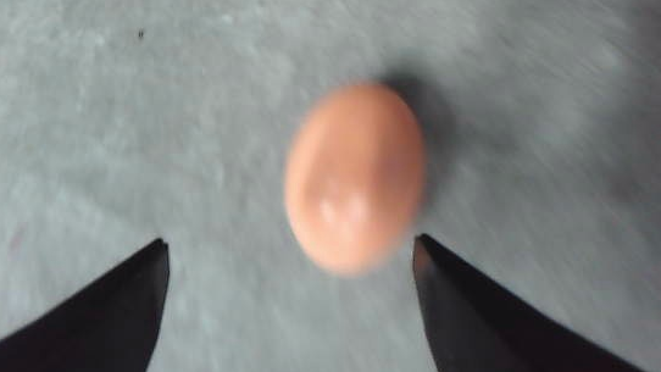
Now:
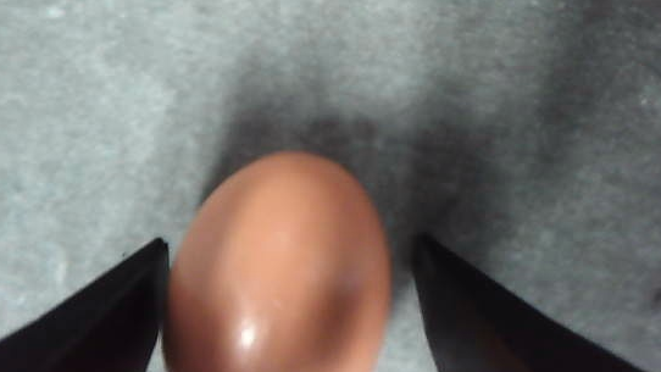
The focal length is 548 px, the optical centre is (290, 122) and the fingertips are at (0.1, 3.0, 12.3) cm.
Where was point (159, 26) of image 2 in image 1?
[288, 24]
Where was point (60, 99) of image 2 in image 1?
[226, 70]
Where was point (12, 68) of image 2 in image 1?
[199, 52]
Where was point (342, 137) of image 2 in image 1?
[399, 86]
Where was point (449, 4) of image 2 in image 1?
[469, 2]
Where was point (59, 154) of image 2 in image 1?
[223, 104]
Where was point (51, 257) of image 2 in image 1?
[215, 169]
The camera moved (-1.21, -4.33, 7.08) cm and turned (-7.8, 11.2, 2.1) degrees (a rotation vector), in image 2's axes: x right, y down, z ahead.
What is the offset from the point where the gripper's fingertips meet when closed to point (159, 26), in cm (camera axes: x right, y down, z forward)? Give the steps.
Same point in image 1: (288, 24)
Lens distortion: small
Corrected for the turn = (288, 24) rotated by (7.8, -11.2, -2.1) degrees = (172, -56)
Shift in y = -56 − 26 = -82 px
Pixels from centre = -56 − 122 = -178 px
Depth = (focal length × move down − pixels from centre × move ahead) ÷ shift = (548 × (-4.33) − (-178) × 7.08) ÷ (-82) = (-2372.84 − (-1260.24)) ÷ (-82) = -1112.6 ÷ (-82) = 13.6 cm
Right of the camera = (x − centre x) × depth ÷ focal length = (159 − 290) × 13.6 ÷ 548 = -3.3 cm
Down from the camera = (y − centre y) × depth ÷ focal length = (26 − 122) × 13.6 ÷ 548 = -2.4 cm
Offset = (right, down, depth) − fingertips = (-3.3, -2.4, 13.6) − (0.1, 3.0, 12.3) = (-3.4, -5.4, 1.3) cm
Is that point where the fingertips would close? no
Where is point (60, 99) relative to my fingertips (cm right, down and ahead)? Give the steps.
Same point in image 1: (226, 70)
Lens distortion: small
Corrected for the turn = (226, 70) rotated by (7.8, -11.2, -2.1) degrees = (107, -6)
Shift in y = -6 − 99 = -105 px
Pixels from centre = -6 − 122 = -128 px
Depth = (focal length × move down − pixels from centre × move ahead) ÷ shift = (548 × (-4.33) − (-128) × 7.08) ÷ (-105) = (-2372.84 − (-906.24)) ÷ (-105) = -1466.6 ÷ (-105) = 14.0 cm
Right of the camera = (x − centre x) × depth ÷ focal length = (60 − 290) × 14.0 ÷ 548 = -5.9 cm
Down from the camera = (y − centre y) × depth ÷ focal length = (99 − 122) × 14.0 ÷ 548 = -0.6 cm
Offset = (right, down, depth) − fingertips = (-5.9, -0.6, 14.0) − (0.1, 3.0, 12.3) = (-6.0, -3.6, 1.7) cm
Is that point where the fingertips would close? no
